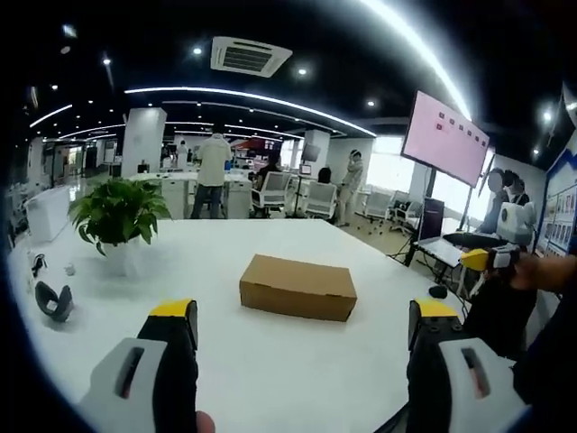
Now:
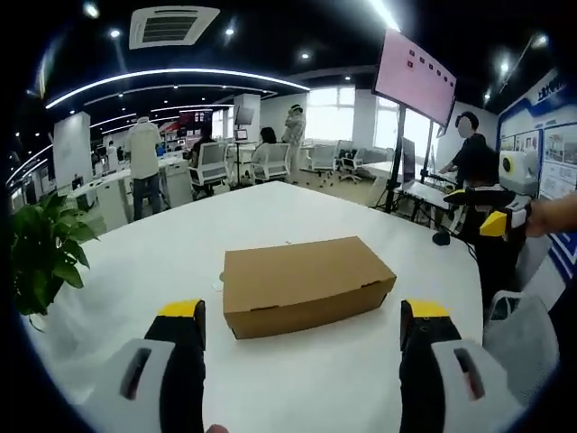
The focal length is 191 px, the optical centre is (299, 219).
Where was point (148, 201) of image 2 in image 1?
[207, 207]
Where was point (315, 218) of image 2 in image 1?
[336, 254]
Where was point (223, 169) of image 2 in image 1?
[282, 197]
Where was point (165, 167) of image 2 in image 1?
[230, 182]
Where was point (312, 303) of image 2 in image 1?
[291, 293]
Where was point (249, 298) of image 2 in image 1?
[257, 278]
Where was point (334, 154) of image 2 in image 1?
[388, 204]
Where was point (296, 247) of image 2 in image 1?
[300, 263]
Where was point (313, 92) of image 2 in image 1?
[379, 139]
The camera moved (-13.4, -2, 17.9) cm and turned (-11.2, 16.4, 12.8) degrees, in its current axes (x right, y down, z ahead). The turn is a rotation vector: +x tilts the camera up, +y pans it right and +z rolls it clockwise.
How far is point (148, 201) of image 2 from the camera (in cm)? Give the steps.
In image 1: (207, 207)
Lens distortion: too large to triangulate
Depth by eye ~ 233.6 cm
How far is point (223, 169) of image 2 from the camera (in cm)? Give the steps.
In image 1: (282, 197)
Lens distortion: too large to triangulate
Depth by eye ~ 254.0 cm
